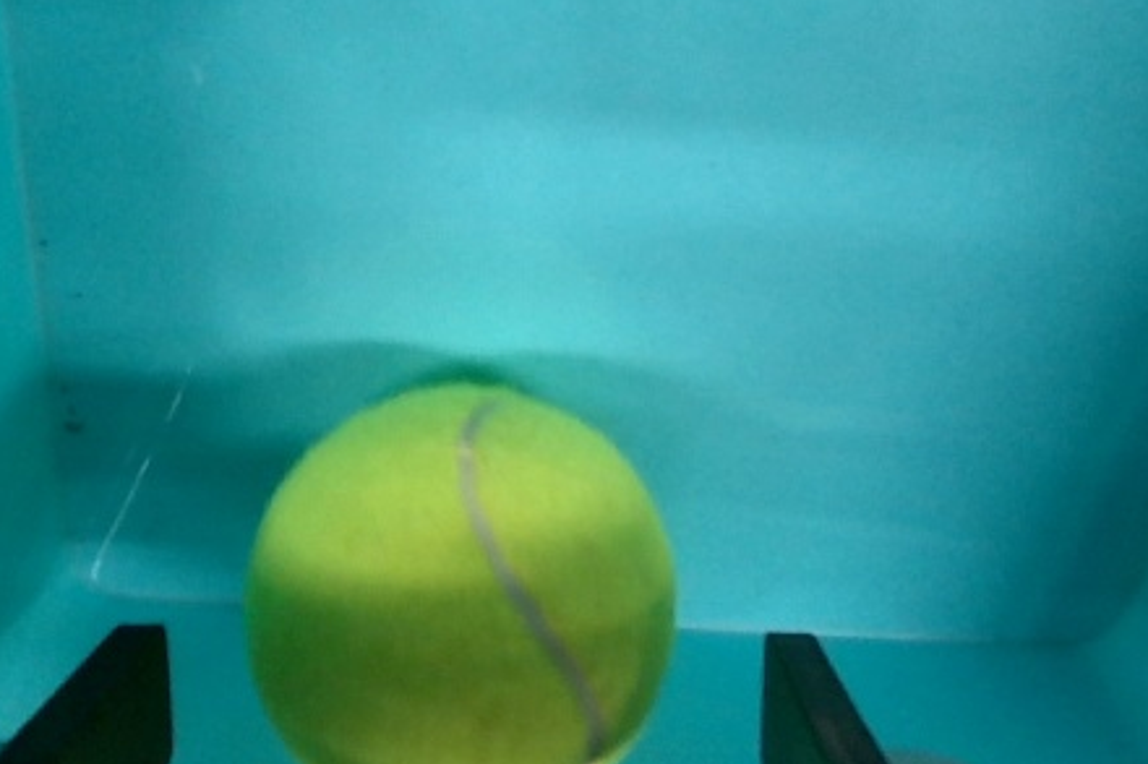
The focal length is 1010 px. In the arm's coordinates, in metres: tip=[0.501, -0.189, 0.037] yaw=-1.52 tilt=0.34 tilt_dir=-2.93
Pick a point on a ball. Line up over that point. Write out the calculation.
Ball: pixel (463, 580)
Where the gripper would land: (474, 652)
Error right in the image ≈ -0.001 m
Error up in the image ≈ 0.015 m
Image right, in the arm's axes = (cos(yaw), sin(yaw)) = (cos(-1.52), sin(-1.52)) = (0.051, -0.999)
Image up, in the arm's axes = (-sin(yaw), cos(yaw)) = (0.999, 0.051)
Move = error right × image right + error up × image up = -0.001 × (0.051, -0.999) + 0.015 × (0.999, 0.051) = (0.015, 0.002) m
Target = tip + move = (0.501, -0.189) + (0.015, 0.002) = (0.516, -0.187) m
Length of the move = √(0.015² + 0.002²) = 0.015 m
Lined up already (within 0.02 m)? 0.015 < 0.02, so yes
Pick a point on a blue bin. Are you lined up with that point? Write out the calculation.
Blue bin: pixel (815, 66)
Where the gripper would land: (474, 652)
Error right in the image ≈ 0.059 m
Error up in the image ≈ 0.085 m
Image right, in the arm's axes = (cos(yaw), sin(yaw)) = (cos(-1.52), sin(-1.52)) = (0.051, -0.999)
Image up, in the arm's axes = (-sin(yaw), cos(yaw)) = (0.999, 0.051)
Move = error right × image right + error up × image up = 0.059 × (0.051, -0.999) + 0.085 × (0.999, 0.051) = (0.088, -0.055) m
Target = tip + move = (0.501, -0.189) + (0.088, -0.055) = (0.589, -0.244) m
Length of the move = √(0.088² + (-0.055)²) = 0.104 m
Lined up (within 0.02 m)? 0.104 ≥ 0.02, so no
